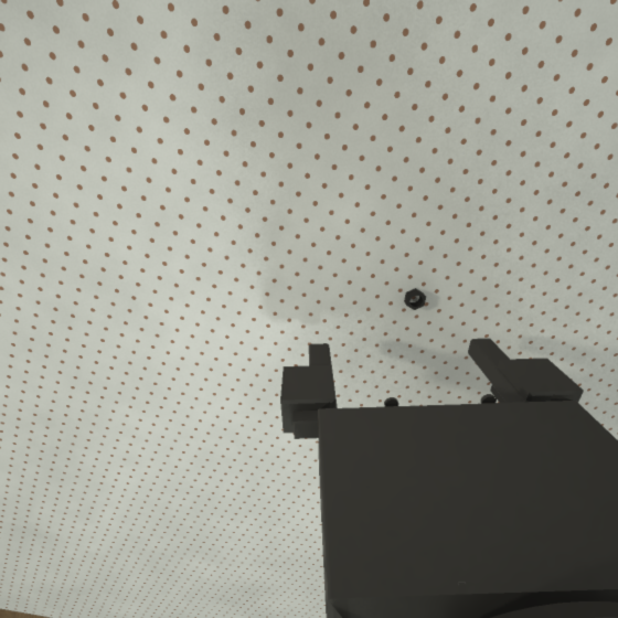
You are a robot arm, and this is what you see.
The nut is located 2.9 centimeters from the end effector's fingertips.
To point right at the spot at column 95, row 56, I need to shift 12.7 centimeters to the left and 12.1 centimeters up.
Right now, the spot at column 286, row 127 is 11.4 centimeters from the gripper tips.
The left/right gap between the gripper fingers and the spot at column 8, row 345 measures 21.8 centimeters to the left.
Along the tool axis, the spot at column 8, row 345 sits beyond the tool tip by 2.3 centimeters.
